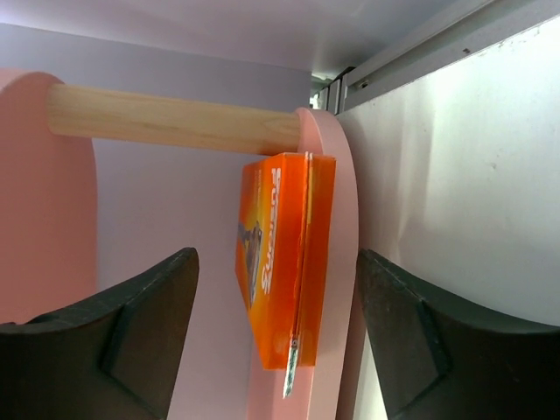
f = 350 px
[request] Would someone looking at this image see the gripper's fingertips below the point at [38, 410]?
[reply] no
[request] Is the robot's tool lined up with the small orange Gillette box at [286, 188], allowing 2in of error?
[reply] yes
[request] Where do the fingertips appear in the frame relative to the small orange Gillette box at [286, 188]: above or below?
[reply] below
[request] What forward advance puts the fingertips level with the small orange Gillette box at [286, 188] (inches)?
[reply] about 0.9in
